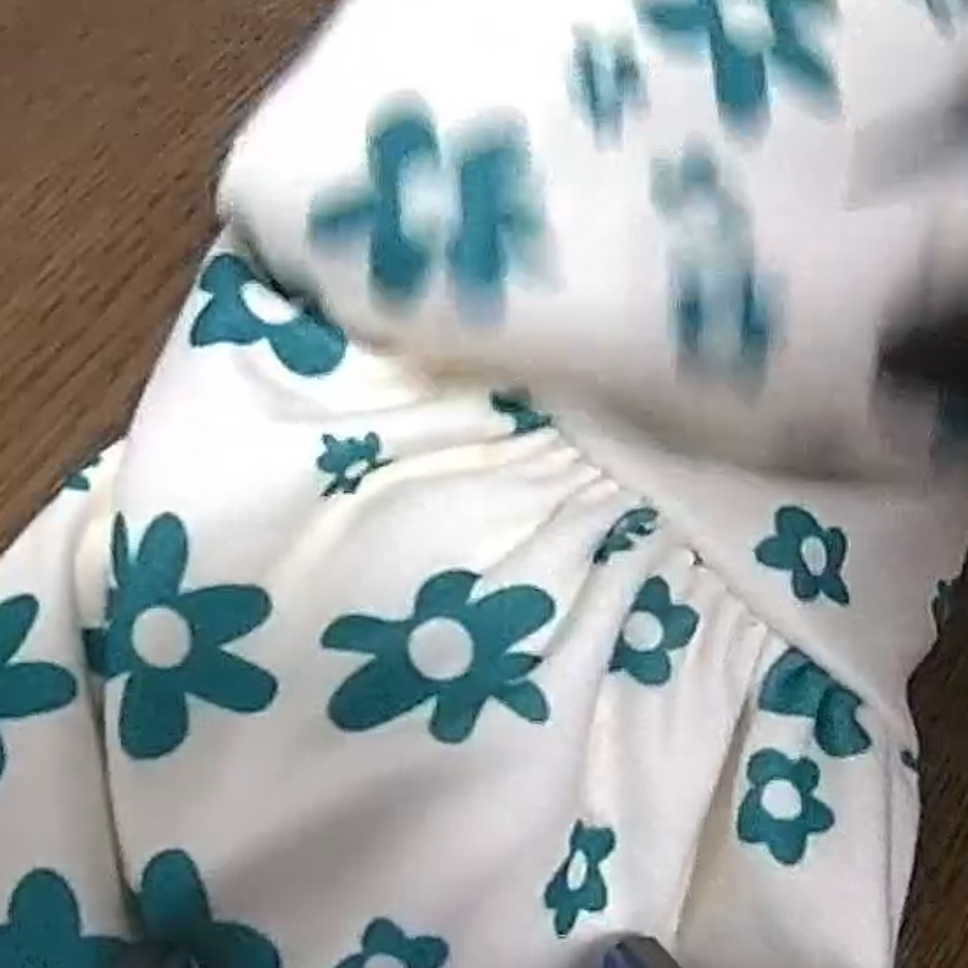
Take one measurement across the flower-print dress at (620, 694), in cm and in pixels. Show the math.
Actual span ≈ 12.3 cm
Endpoints: (162, 355), (902, 903)
Span in pixels = √((902 − 162)² + (903 − 355)²) = 921 px
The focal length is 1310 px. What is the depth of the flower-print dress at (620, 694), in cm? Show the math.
Depth = focal length × actual span / span in pixels = 1310 × 12.3 / 921 = 17.5 cm
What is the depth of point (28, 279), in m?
0.23
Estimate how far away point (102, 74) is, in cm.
25.1
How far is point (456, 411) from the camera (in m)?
0.17
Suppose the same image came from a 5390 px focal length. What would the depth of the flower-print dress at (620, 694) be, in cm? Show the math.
Depth = focal length × actual span / span in pixels = 5390 × 12.3 / 921 = 72.0 cm
